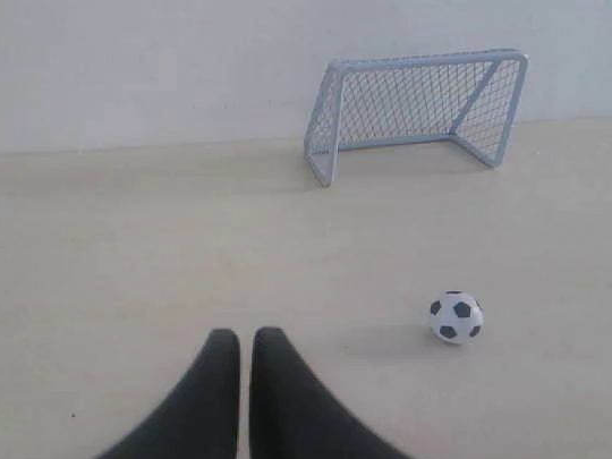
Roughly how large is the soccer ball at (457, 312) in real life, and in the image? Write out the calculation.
Actual span ≈ 3.5 cm
Endpoints: (457, 291), (457, 343)
Span in the image = 343 − 291 = 52 px
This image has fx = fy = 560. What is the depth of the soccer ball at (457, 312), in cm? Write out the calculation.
Distance = focal length × actual span ÷ span in the image = 560 × 3.5 ÷ 52 = 37.7 cm
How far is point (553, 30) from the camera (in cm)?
65.8
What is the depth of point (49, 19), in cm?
57.4
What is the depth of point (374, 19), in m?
0.624
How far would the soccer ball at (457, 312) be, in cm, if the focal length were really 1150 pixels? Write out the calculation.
Distance = focal length × actual span ÷ span in the image = 1150 × 3.5 ÷ 52 = 77.4 cm
